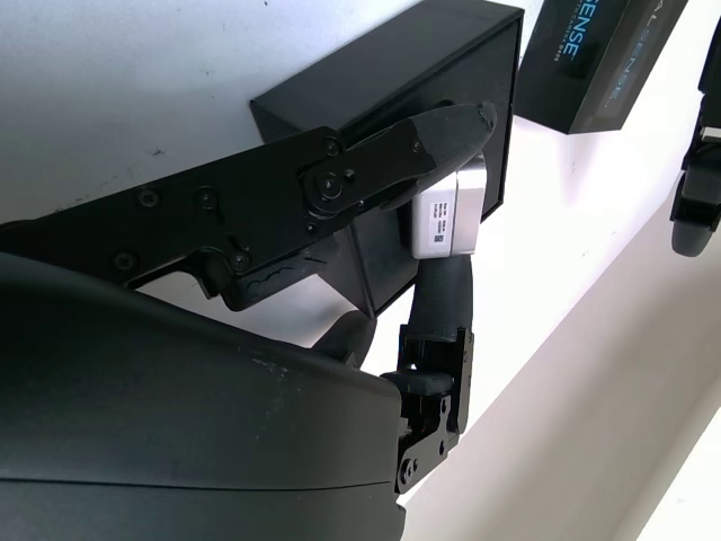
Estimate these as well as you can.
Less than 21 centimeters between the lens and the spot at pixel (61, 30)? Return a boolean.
True
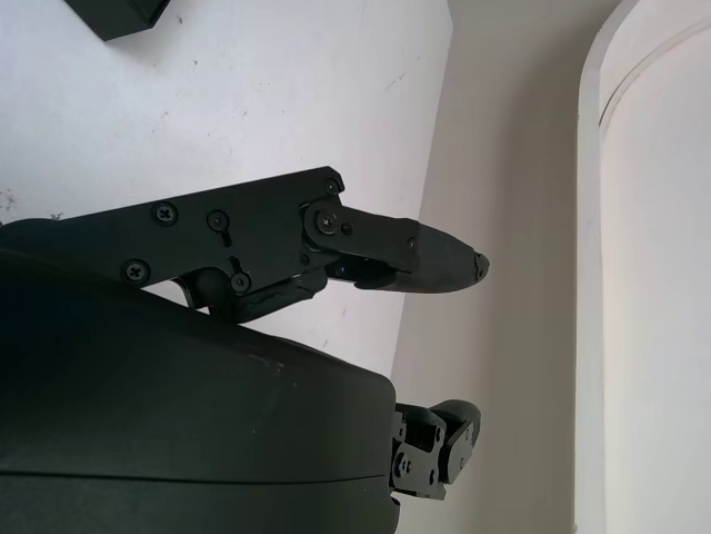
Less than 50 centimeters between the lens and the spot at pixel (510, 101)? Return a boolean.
False
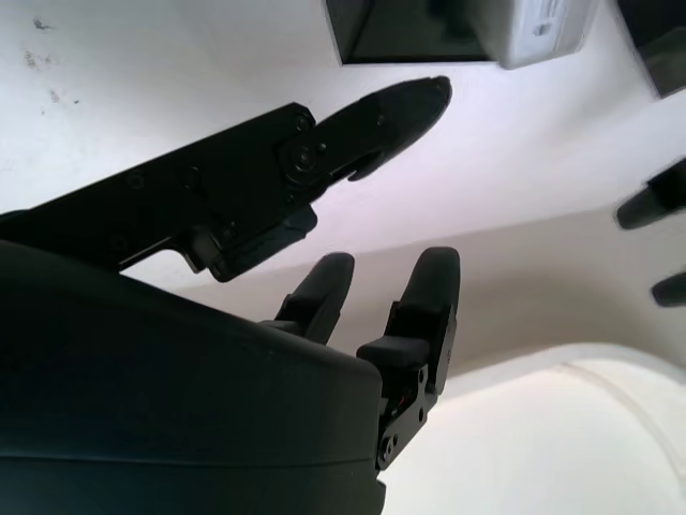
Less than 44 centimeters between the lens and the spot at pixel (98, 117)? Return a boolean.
True
